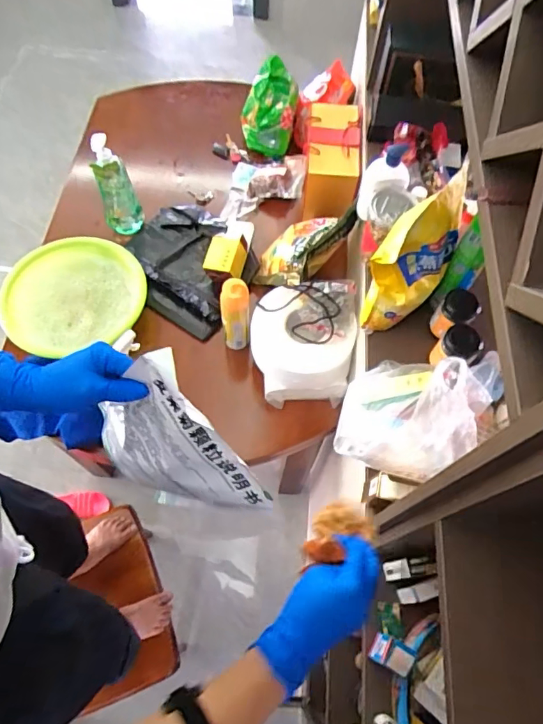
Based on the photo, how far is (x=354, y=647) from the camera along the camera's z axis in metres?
1.152

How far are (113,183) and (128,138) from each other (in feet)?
1.615

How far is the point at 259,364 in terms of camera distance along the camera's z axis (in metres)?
1.079

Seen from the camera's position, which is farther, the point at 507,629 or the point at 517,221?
the point at 507,629

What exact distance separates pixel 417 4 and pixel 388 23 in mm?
81

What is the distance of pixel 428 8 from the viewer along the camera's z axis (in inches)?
38.16

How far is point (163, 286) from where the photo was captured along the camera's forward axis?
1244 mm

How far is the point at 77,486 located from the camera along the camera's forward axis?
168.0 cm

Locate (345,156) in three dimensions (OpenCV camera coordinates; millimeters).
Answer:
(188, -519, 1231)

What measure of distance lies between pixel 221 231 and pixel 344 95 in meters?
0.542

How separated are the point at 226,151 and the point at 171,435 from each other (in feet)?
4.231

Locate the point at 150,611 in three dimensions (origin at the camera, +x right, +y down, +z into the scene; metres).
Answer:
(-0.287, 0.592, 1.152)

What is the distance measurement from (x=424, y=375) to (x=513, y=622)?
1.379ft

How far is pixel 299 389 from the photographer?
109.0cm

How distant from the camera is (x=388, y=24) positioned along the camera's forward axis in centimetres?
105.0

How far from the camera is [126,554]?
4.042ft

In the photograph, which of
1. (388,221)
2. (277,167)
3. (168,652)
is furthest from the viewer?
(277,167)

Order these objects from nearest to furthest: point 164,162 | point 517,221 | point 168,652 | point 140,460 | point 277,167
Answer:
point 517,221 → point 140,460 → point 168,652 → point 277,167 → point 164,162

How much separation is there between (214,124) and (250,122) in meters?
0.148

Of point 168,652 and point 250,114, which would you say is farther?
point 250,114

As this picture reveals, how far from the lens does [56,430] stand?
1.038 meters

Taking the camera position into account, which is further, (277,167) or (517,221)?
(277,167)

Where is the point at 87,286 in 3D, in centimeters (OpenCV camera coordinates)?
(-45.7, -18.8, 120.8)
